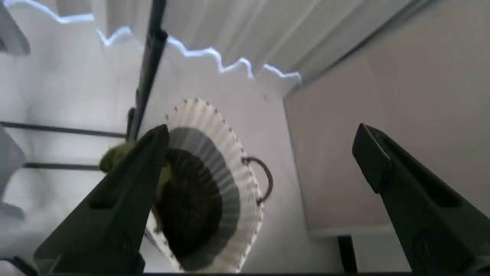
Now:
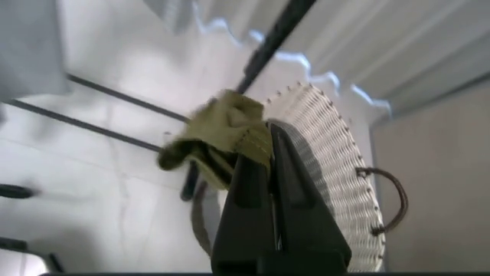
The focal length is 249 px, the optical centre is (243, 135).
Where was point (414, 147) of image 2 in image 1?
[314, 114]
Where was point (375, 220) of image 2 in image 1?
[257, 194]
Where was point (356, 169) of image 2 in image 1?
[241, 158]
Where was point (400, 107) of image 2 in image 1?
[308, 76]
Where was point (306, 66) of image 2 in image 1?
[218, 57]
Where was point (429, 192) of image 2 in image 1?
[326, 149]
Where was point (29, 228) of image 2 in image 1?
out of view
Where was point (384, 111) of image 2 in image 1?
[296, 81]
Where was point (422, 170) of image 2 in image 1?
[320, 132]
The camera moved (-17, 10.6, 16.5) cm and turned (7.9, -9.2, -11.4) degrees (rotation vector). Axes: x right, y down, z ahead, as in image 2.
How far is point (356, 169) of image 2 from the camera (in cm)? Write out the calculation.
In image 1: (241, 158)
Lens distortion: small
With the camera's turn undone = (241, 158) rotated by (-7.9, 9.2, 11.4) degrees = (273, 197)
Shift in x = 273 - 356 = -83 px
Pixels from centre = 273 - 243 = 30 px
Depth = (focal length * move right - pixels from centre * move ahead) / shift = (249 * (-17) - 30 * 16.5) / (-83) = (-4233 - 495) / (-83) = -4728 / (-83) = 57.0 cm
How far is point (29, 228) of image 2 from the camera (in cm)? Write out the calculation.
In image 1: out of view, so can't triangulate
Depth ~ 63.4 cm
